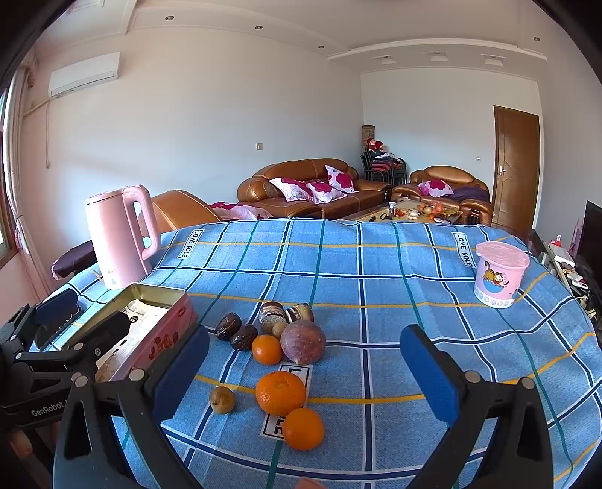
A vertical partition drawn in the image halfway between the pink lidded cup and the round purple fruit at pixel 303,342 splits the picture in two. Which part holds the round purple fruit at pixel 303,342: left or right?
Left
Panning a tight window horizontally from the pink lidded cup toward the round purple fruit at pixel 303,342: is that a pan to the left or right?
Left
Discarding the one that sits lower in the picture, which of the pink lidded cup or the small brown fruit at pixel 222,400 is kept?
The pink lidded cup
